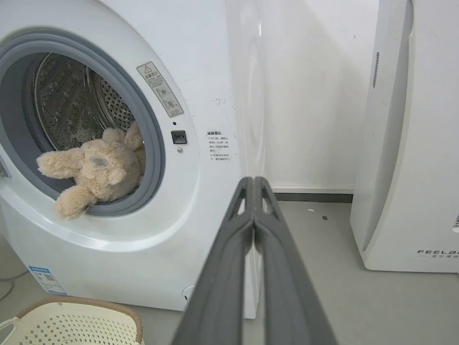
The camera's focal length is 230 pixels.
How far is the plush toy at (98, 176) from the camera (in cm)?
47.1
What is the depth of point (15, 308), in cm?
64.1
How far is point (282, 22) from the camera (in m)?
0.714
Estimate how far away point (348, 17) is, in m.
0.686
